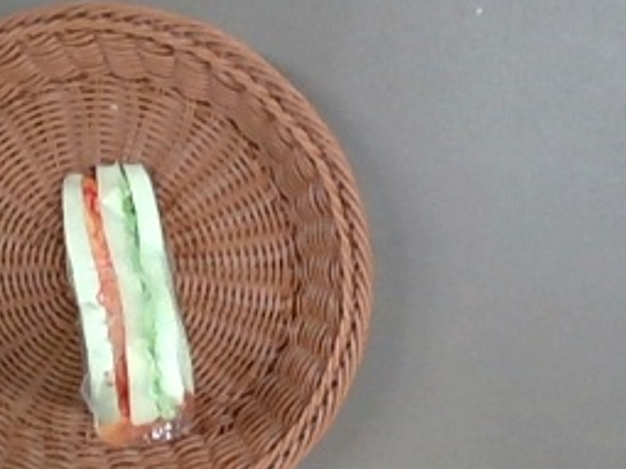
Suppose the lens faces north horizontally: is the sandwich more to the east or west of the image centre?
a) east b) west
b)
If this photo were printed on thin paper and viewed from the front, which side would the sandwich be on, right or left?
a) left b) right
a)
